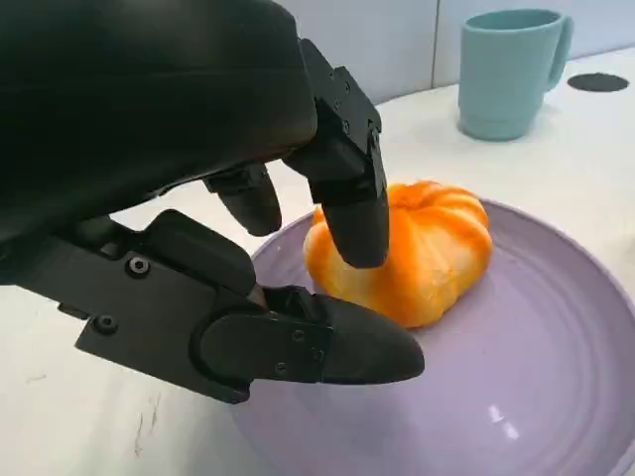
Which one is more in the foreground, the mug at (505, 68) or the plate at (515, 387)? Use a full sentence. Of the mug at (505, 68) and the plate at (515, 387), the shallower in depth is the plate.
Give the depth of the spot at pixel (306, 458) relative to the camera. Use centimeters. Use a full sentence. Looking through the camera, the spot at pixel (306, 458) is about 17.0 cm away.
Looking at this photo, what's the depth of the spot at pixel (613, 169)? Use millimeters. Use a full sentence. Relative to the camera, the spot at pixel (613, 169) sits at a depth of 333 mm.
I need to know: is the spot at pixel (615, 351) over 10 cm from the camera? yes
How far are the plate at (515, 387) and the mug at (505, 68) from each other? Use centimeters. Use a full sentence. Measured in 3D, the distance from the plate at (515, 387) to the mug at (505, 68) is 29.3 cm.
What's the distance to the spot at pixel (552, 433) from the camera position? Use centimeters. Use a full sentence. Measured from the camera, the spot at pixel (552, 433) is 17.2 cm away.
